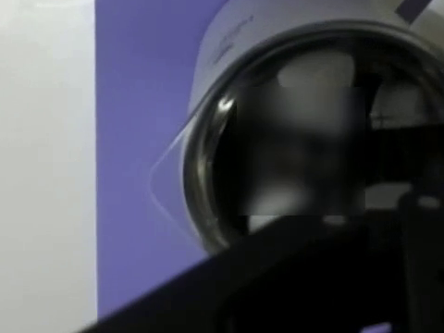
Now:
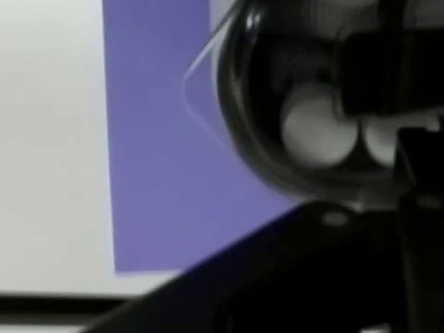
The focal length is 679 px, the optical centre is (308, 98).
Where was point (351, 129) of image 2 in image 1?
hidden
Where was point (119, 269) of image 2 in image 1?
out of view
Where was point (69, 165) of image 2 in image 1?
[59, 246]
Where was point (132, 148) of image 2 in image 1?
[121, 230]
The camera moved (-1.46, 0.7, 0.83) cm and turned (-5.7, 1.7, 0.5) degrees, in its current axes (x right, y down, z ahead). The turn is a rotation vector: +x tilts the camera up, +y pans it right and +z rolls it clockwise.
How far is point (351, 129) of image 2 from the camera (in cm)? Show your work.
Same point in image 1: hidden, so can't triangulate
Depth: about 18.9 cm
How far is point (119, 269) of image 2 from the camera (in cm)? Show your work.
Same point in image 1: out of view, so can't triangulate
Depth: about 30.6 cm
